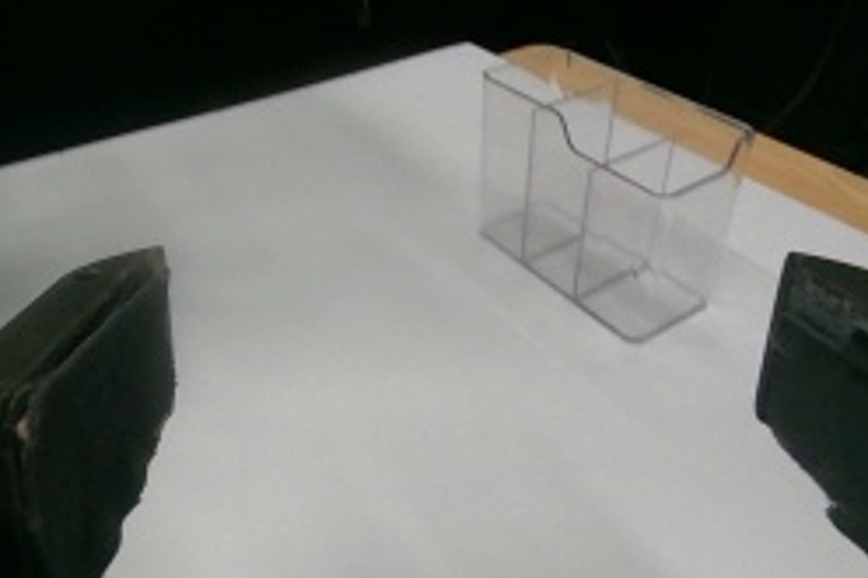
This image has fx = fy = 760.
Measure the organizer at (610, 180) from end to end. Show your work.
Physical size ≈ 13.2 cm
Endpoints: (484, 148), (724, 247)
Apparent size = √((724 − 484)² + (247 − 148)²) = 260 px
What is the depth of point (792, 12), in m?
1.425
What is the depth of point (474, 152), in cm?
54.0
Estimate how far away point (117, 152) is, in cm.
55.7
